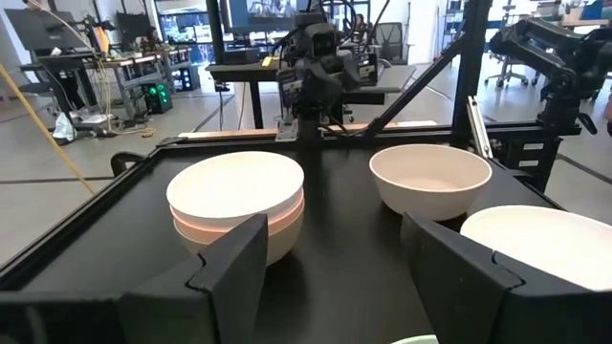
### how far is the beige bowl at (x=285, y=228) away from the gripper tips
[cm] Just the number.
22.5

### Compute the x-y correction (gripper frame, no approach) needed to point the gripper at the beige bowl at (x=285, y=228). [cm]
3.5 to the left and 11.0 down

